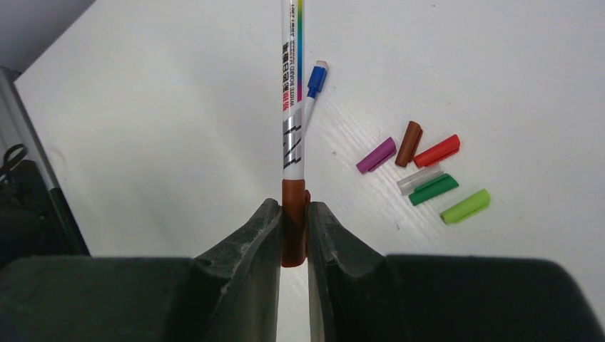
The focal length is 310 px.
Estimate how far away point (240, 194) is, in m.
0.324
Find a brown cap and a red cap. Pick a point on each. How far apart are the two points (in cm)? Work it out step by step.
Brown cap: at (412, 135), depth ≈ 27.7 cm
Red cap: at (448, 146), depth ≈ 26.7 cm
Difference across the image ≈ 3.0 cm
Depth difference = 27.7 - 26.7 = 1.0 cm
Straight-line distance = √(difference across the image² + depth difference²) = √(3.0² + 1.0²) = 3.2 cm
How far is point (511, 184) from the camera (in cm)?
25.7
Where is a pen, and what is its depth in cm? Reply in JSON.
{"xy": [297, 164], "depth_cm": 14.2}
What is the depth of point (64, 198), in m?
0.397
